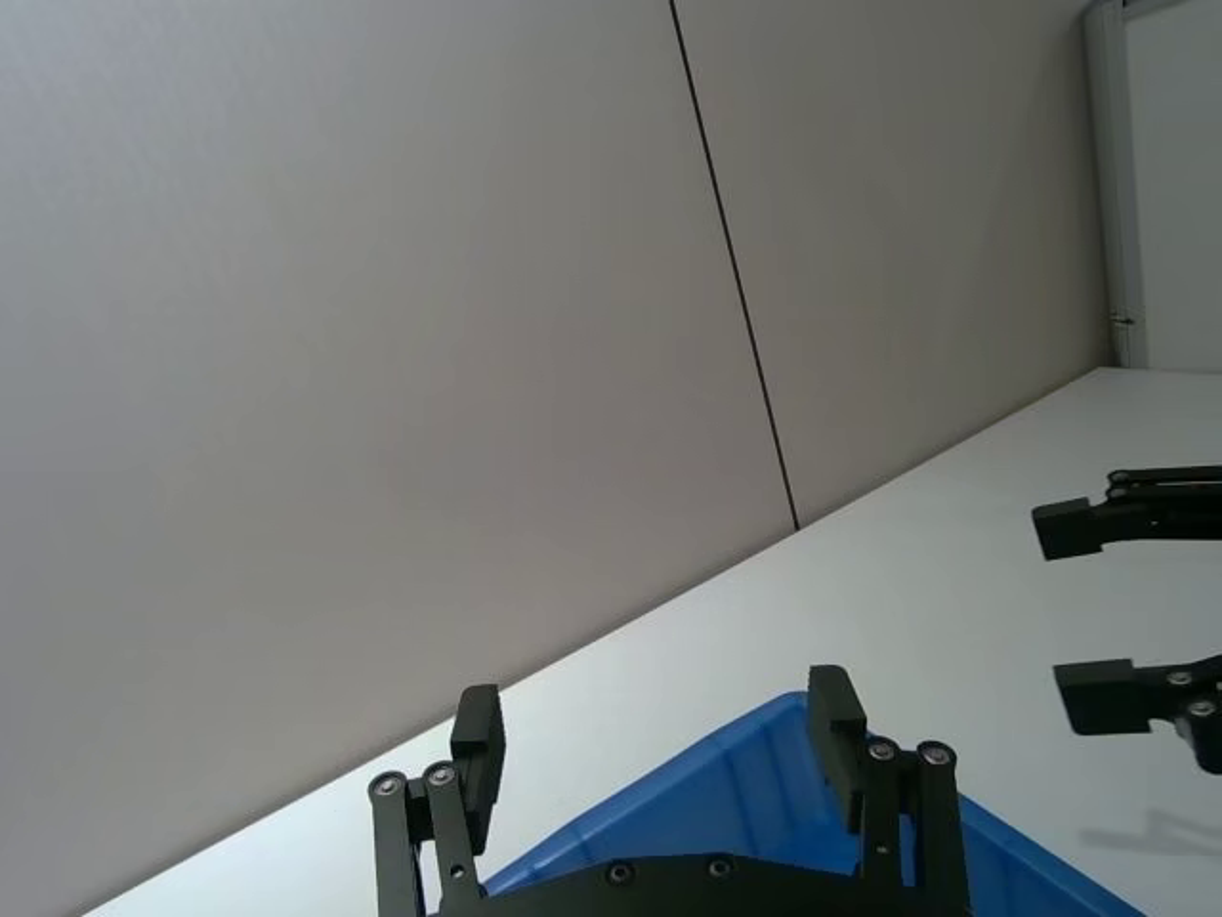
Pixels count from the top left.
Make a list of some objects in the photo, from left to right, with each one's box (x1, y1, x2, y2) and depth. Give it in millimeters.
blue plastic bin: [487, 693, 1140, 917], 342 mm
whiteboard: [1086, 0, 1222, 371], 656 mm

